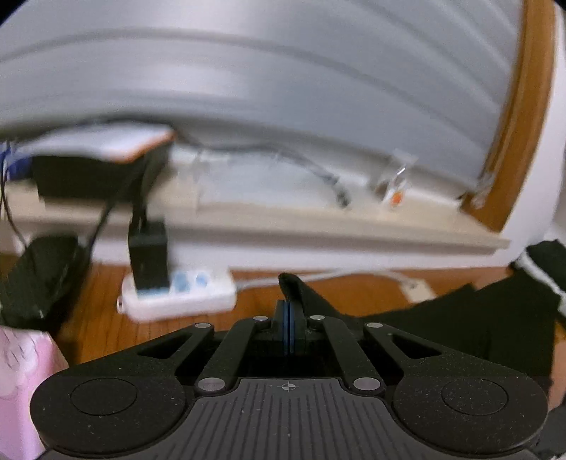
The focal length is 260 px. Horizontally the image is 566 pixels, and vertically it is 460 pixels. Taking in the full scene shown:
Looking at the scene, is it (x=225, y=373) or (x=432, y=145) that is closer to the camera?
(x=225, y=373)

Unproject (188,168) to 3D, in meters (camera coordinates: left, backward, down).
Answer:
(0.120, -0.290, -0.086)

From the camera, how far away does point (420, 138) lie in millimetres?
396

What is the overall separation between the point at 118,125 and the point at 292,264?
290 mm

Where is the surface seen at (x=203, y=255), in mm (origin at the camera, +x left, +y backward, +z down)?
(109, -325, 17)

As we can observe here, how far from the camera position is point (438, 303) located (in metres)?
0.344

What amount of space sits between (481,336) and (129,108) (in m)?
0.569

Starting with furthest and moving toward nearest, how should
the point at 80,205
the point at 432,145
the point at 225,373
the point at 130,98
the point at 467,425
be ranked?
1. the point at 432,145
2. the point at 130,98
3. the point at 80,205
4. the point at 225,373
5. the point at 467,425

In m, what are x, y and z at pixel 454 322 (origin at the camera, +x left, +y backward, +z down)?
(-0.236, -0.314, 0.115)

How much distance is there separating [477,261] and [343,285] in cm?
45.3

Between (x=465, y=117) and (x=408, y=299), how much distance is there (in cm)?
37.1

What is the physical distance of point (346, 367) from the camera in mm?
64

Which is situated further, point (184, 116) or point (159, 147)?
point (184, 116)

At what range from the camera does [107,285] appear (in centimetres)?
25.9

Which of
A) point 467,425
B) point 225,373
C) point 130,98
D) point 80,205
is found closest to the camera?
point 467,425

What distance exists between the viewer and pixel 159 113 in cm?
26.4

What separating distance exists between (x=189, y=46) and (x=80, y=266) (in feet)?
0.950

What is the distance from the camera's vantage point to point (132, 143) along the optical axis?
0.174 meters

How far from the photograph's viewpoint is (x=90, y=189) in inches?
7.25

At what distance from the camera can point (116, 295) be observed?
252mm

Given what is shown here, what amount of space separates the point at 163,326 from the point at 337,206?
243mm

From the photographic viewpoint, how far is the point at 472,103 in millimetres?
380

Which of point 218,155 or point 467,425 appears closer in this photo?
point 467,425
